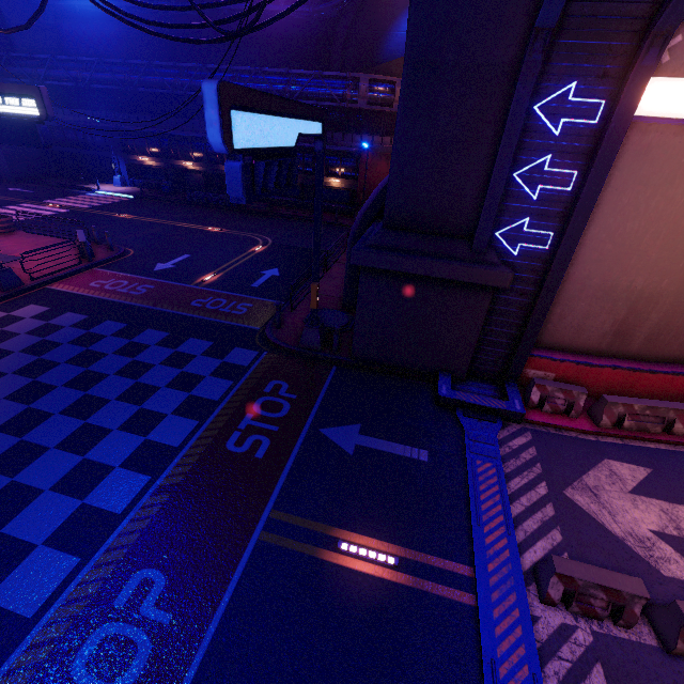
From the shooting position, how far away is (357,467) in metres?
8.40

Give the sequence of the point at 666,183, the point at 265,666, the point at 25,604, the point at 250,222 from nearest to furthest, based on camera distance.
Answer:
1. the point at 265,666
2. the point at 25,604
3. the point at 666,183
4. the point at 250,222

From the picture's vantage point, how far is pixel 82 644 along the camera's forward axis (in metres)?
5.24

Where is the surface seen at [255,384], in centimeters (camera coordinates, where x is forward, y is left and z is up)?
(1079, 271, -133)

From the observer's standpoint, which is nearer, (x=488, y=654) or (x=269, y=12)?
(x=488, y=654)

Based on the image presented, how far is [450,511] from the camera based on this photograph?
759 centimetres

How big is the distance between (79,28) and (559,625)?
5380 centimetres

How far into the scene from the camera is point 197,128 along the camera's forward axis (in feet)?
105

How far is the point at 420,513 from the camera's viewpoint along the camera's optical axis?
7.50 meters

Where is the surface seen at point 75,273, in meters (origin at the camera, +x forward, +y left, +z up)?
(16.84, 13.13, 3.40)

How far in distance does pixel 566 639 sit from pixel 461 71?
1149cm

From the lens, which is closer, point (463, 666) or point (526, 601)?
point (463, 666)

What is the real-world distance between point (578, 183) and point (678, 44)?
278cm

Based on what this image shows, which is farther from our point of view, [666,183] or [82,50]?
[82,50]

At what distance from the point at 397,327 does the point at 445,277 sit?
2.27 m

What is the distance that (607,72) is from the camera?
23.8 feet

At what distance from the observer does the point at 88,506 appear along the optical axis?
7082 millimetres

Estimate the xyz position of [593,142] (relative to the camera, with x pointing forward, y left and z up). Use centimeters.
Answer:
(789, -580, 460)

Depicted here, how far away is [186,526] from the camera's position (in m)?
6.88

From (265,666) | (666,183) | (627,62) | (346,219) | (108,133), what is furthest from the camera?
(108,133)

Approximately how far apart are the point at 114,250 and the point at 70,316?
25.7ft

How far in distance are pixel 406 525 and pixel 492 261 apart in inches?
276

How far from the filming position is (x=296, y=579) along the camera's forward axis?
6215mm
